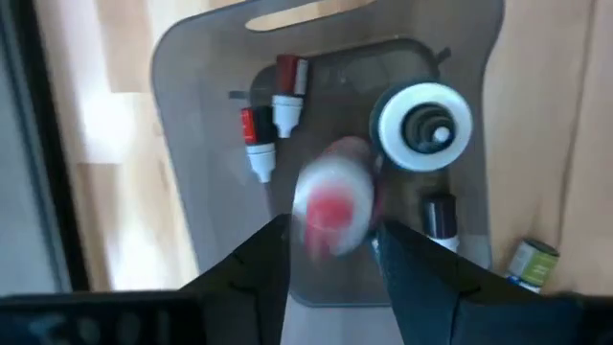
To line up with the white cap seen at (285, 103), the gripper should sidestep left.
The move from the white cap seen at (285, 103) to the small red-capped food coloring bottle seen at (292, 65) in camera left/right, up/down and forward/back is 0.4 cm to the right, 2.1 cm up and 0.4 cm back.
